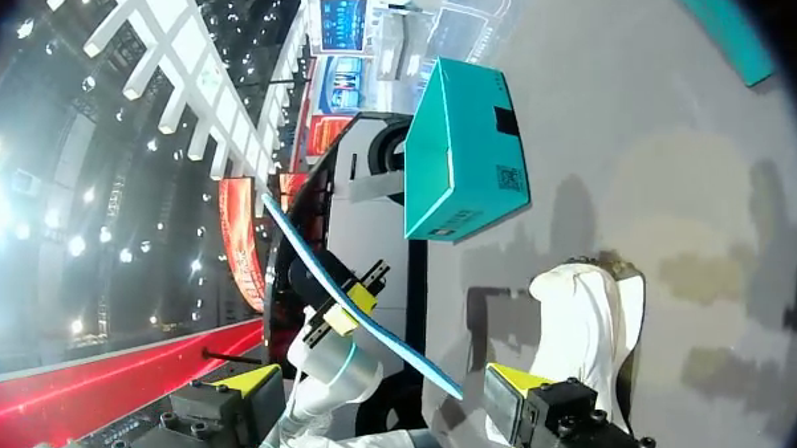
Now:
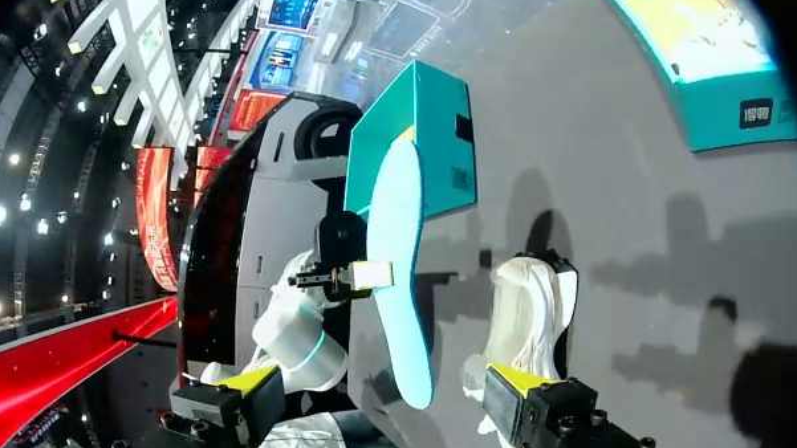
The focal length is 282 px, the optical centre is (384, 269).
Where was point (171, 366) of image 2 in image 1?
hidden
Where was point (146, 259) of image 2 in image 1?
[236, 282]
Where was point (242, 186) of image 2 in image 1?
[321, 207]
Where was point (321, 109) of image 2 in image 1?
[390, 126]
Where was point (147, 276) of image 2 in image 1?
[239, 298]
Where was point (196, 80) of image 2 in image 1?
[266, 111]
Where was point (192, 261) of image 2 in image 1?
[278, 283]
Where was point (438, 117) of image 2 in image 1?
[473, 112]
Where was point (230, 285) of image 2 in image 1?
hidden
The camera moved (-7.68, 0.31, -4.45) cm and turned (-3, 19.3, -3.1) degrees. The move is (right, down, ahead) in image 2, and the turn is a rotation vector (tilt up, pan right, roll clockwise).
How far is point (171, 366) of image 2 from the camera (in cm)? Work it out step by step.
In image 1: hidden, so can't triangulate
Estimated depth: about 489.2 cm
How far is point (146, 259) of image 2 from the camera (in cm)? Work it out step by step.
In image 1: (236, 282)
Lens distortion: too large to triangulate
Estimated depth: about 472.4 cm
